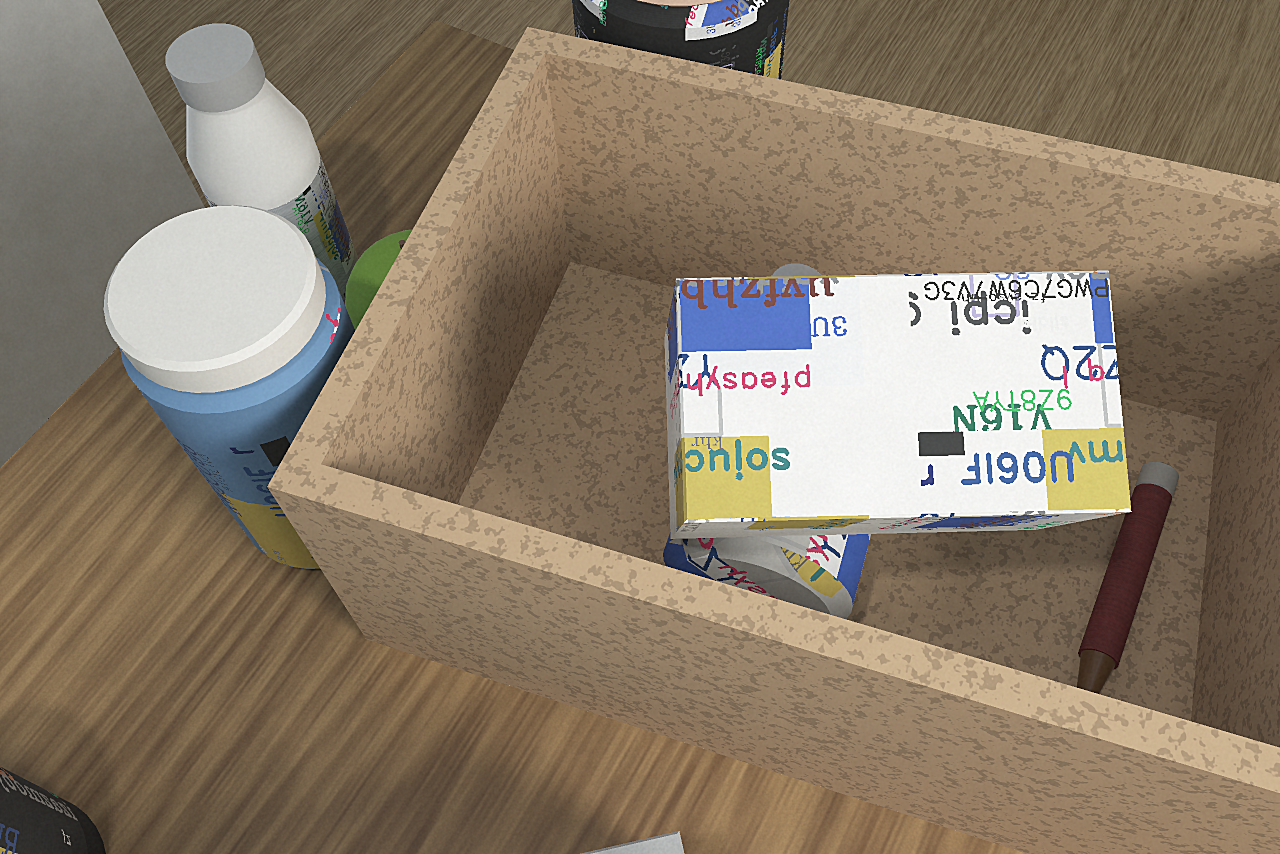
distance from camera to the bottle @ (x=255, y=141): 40.4 centimeters.
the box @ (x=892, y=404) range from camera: 30.0 centimeters.
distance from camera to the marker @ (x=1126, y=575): 40.8 centimeters.
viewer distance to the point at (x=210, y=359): 31.9 centimeters.
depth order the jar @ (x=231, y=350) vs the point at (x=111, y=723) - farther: The point at (x=111, y=723).
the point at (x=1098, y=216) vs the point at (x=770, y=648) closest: The point at (x=770, y=648).
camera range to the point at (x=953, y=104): 164.7 centimeters.
